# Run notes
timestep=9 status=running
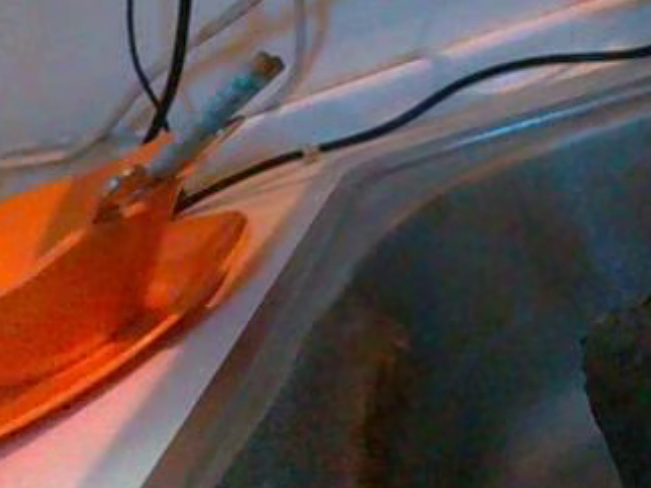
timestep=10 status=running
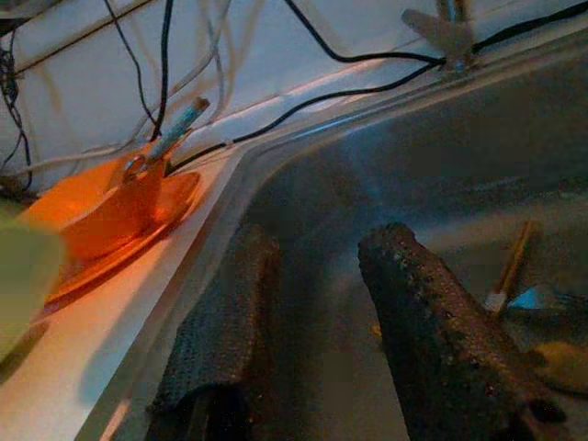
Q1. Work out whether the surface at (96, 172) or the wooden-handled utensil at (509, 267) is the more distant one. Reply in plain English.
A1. Comparing the surface at (96, 172) with the wooden-handled utensil at (509, 267), the object at greater depth is the surface at (96, 172).

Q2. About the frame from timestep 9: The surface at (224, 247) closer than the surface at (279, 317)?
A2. no

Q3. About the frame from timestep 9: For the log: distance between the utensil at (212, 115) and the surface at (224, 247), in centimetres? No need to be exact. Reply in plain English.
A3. The straight-line distance between the utensil at (212, 115) and the surface at (224, 247) is 8cm.

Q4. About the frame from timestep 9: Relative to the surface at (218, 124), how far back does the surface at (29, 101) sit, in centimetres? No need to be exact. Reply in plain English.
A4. Seen from the camera, the surface at (29, 101) lies further off than the surface at (218, 124) by about 26cm.

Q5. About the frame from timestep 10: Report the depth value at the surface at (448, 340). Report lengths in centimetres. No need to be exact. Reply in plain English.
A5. The depth of the surface at (448, 340) is 6cm.

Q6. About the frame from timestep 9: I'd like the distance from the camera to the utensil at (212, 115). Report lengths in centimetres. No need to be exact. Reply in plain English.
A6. Looking through the camera, the utensil at (212, 115) is about 35cm away.

